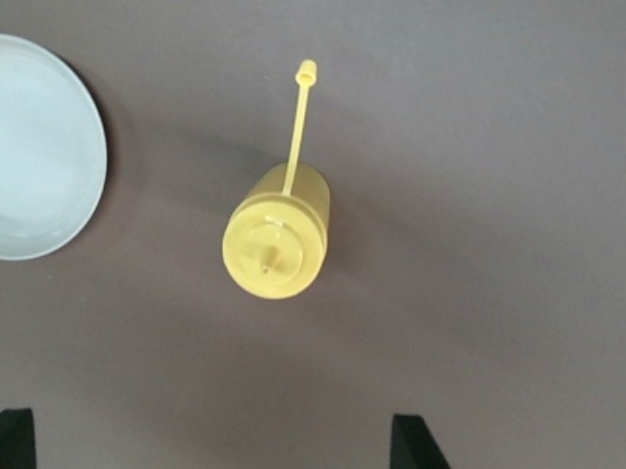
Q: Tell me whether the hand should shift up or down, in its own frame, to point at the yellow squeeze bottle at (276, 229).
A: up
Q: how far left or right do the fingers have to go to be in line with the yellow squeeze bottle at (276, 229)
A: right 23 millimeters
